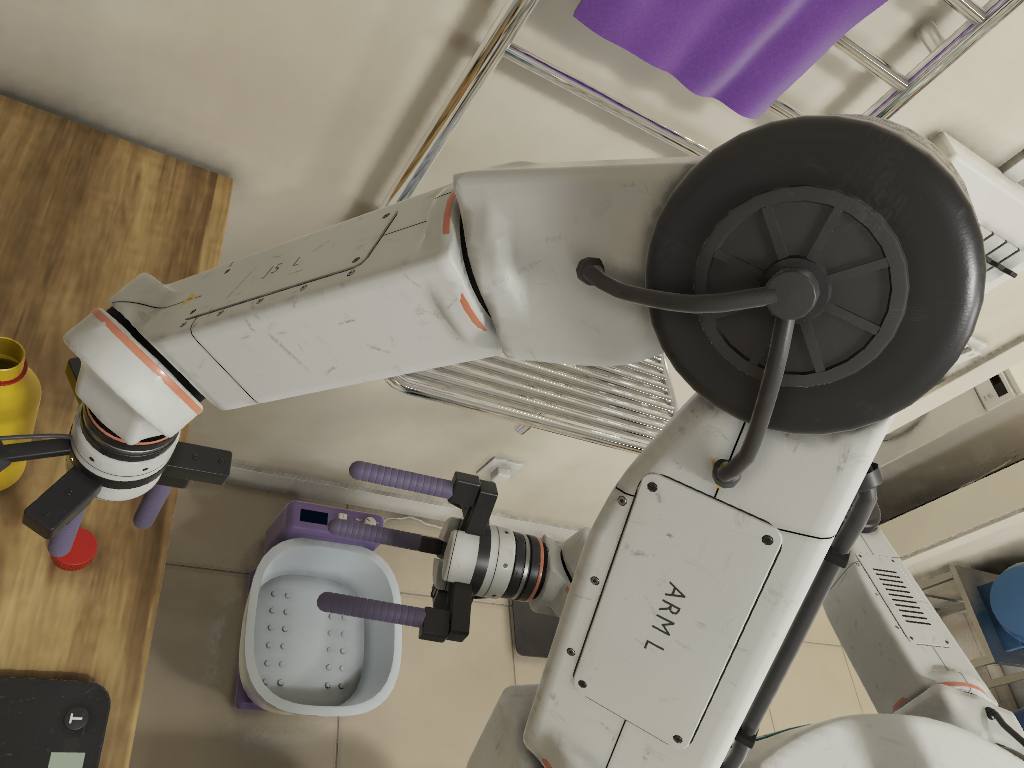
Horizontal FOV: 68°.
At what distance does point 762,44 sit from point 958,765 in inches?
28.47

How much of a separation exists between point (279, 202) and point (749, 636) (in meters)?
0.97

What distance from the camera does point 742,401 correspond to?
0.859ft

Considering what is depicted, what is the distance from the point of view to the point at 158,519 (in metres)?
0.76

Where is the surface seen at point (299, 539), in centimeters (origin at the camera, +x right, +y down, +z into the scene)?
(-44.5, 32.5, 160.1)

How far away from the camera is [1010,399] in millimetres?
2458

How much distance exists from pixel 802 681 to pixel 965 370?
128.3 centimetres

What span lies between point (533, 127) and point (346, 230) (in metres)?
0.71

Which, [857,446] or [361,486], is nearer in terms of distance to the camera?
[857,446]

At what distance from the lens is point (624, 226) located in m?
0.28

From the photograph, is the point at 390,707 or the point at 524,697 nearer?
the point at 524,697

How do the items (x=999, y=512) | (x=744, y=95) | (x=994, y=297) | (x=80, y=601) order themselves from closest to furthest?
(x=80, y=601) → (x=744, y=95) → (x=994, y=297) → (x=999, y=512)

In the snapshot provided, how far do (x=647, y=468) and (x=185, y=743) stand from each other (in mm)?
1466

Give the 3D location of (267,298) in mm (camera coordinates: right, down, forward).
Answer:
(-118, -41, 370)

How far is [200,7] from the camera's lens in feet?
2.81

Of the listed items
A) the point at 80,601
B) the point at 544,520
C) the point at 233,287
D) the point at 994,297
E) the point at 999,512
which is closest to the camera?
the point at 233,287

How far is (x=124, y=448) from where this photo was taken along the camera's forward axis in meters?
0.51

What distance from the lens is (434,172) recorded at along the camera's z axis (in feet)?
3.53

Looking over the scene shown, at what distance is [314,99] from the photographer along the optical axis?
38.01 inches

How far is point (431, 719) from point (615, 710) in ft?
4.99

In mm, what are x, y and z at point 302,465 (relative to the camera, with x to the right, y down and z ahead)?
(-474, 185, 1733)

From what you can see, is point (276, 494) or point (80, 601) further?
point (276, 494)

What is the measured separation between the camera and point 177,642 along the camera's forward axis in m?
1.52
